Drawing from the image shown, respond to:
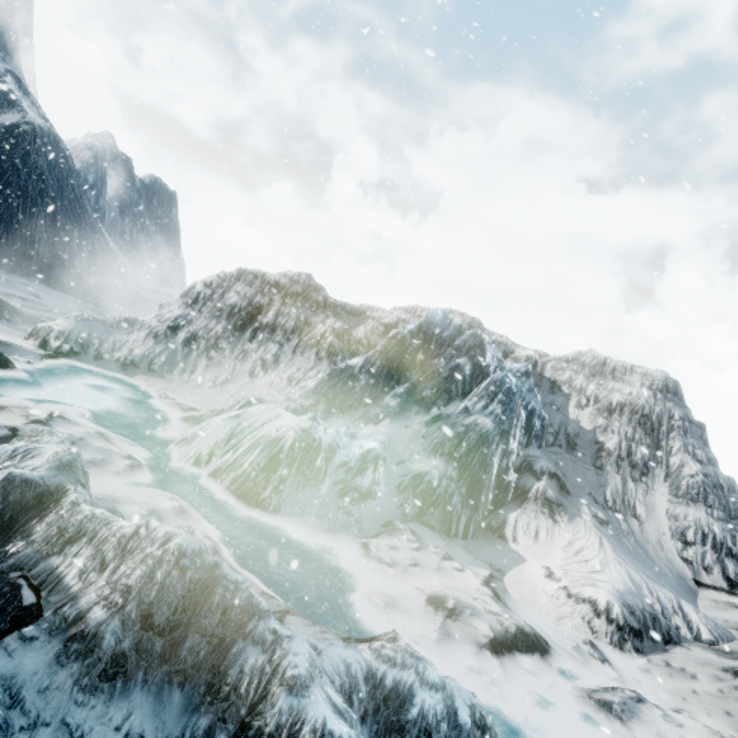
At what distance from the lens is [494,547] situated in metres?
9.84

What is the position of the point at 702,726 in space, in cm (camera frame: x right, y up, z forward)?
(384, -415, 593)

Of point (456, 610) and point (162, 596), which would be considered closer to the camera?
point (162, 596)

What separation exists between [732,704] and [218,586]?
7.20 metres

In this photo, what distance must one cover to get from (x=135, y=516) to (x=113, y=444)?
2814mm

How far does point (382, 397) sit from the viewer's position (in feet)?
42.6

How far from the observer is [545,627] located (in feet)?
24.7

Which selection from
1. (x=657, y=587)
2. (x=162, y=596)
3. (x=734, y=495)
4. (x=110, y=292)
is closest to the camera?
(x=162, y=596)

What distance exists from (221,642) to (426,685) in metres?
1.64

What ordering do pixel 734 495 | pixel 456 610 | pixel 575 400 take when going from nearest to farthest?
pixel 456 610, pixel 734 495, pixel 575 400

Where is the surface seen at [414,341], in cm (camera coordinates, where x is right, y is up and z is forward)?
(133, 82, 1470)

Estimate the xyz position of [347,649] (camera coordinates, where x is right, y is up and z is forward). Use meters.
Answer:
(-0.17, -2.17, 3.76)

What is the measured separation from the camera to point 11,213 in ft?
94.0

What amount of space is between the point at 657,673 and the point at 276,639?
6730 millimetres

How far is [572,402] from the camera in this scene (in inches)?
602

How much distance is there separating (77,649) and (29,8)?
220 feet

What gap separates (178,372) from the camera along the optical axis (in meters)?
14.8

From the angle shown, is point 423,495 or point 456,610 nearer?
point 456,610

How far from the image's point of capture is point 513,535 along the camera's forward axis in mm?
10261

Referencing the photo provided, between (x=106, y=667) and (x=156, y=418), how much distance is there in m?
9.03

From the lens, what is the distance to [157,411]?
11.6 meters

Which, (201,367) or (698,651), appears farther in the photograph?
(201,367)

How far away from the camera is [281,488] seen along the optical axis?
7.87m
